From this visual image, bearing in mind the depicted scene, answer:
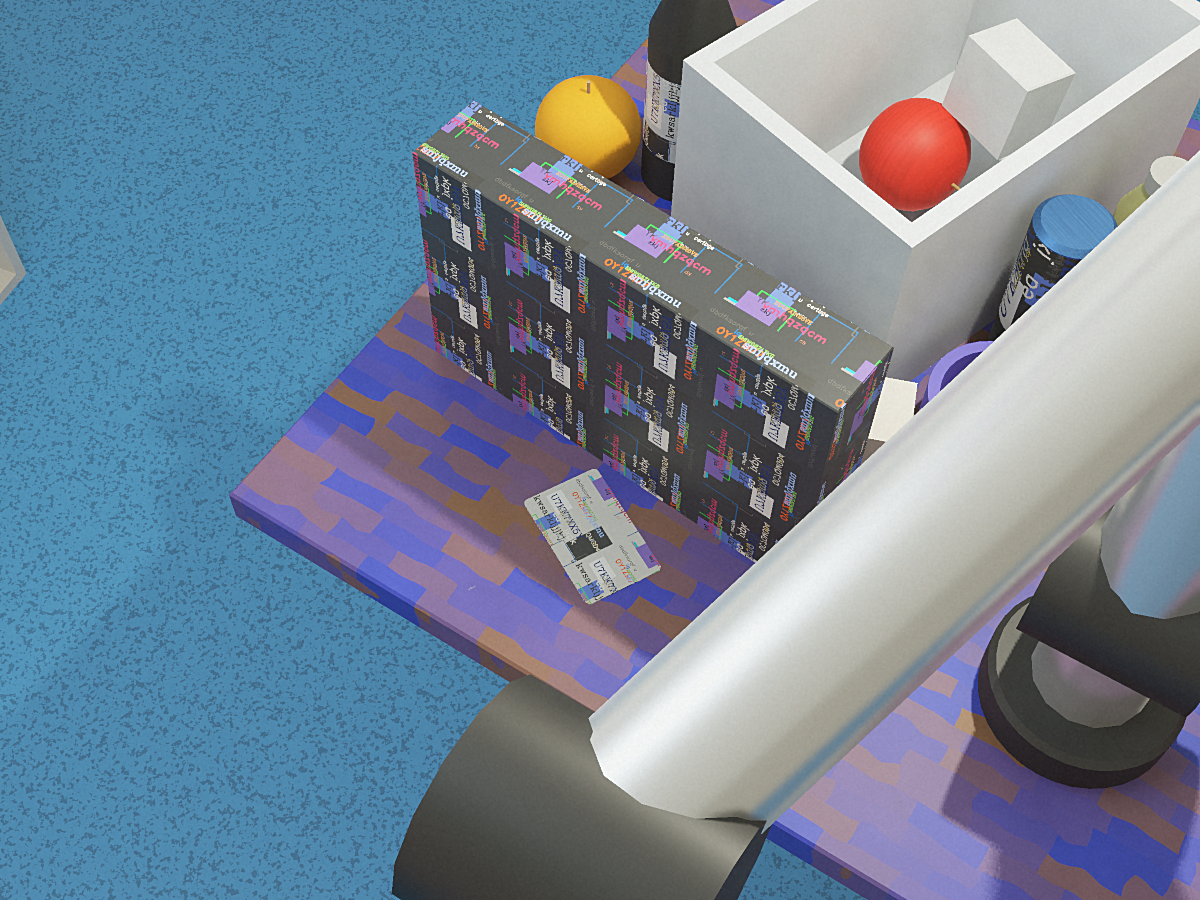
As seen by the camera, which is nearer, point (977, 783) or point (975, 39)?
point (977, 783)

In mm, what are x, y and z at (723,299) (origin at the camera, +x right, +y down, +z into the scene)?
(67, -82, 854)

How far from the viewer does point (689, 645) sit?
52.0 centimetres

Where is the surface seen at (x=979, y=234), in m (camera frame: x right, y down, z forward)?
(0.234, -0.133, 0.966)

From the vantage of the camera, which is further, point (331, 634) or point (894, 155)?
point (331, 634)

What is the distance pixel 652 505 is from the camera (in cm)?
100.8

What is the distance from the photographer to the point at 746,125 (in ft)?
3.197

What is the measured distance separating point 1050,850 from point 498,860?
49.6cm

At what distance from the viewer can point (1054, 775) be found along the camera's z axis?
89.9 centimetres

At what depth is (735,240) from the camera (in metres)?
1.061

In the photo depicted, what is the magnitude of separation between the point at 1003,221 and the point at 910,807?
1.196 feet

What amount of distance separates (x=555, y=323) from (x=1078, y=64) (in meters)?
0.458

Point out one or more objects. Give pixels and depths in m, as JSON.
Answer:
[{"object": "box", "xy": [640, 334], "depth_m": 0.887}, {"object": "block", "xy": [1007, 87], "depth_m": 1.039}]

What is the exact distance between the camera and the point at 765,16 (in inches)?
39.92

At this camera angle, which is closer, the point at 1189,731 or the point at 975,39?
the point at 1189,731

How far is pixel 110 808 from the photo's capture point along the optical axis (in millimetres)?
1815

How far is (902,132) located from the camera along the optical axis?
1087 millimetres

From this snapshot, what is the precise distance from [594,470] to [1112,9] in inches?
18.75
